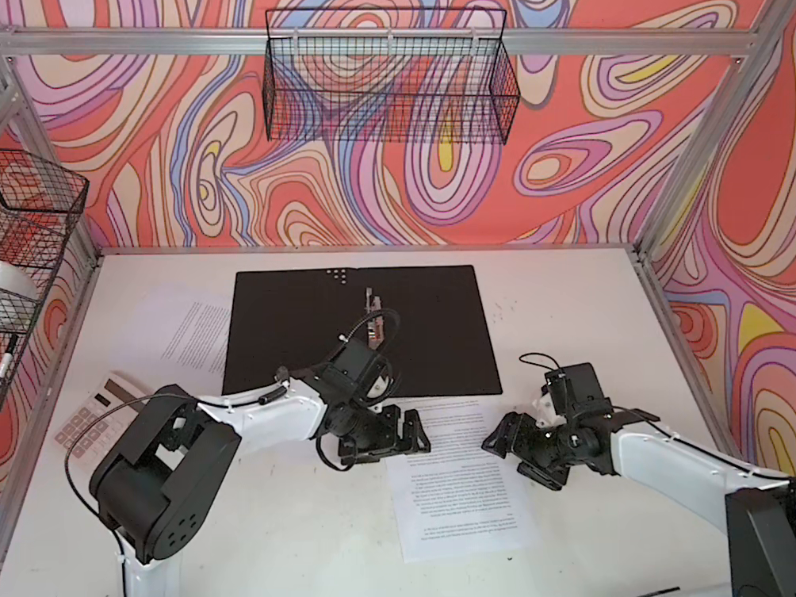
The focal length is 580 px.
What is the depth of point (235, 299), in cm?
114.9
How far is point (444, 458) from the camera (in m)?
0.94
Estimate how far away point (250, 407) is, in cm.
57.7
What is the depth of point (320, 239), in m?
1.26
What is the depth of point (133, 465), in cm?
51.1
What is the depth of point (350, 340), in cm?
78.4
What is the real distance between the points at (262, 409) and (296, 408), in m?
0.07
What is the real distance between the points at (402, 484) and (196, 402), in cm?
48.3
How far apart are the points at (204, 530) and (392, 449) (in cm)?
34.2
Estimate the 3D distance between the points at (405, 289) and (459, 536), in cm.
48.2
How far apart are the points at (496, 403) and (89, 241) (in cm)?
88.4
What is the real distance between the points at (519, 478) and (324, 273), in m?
0.54
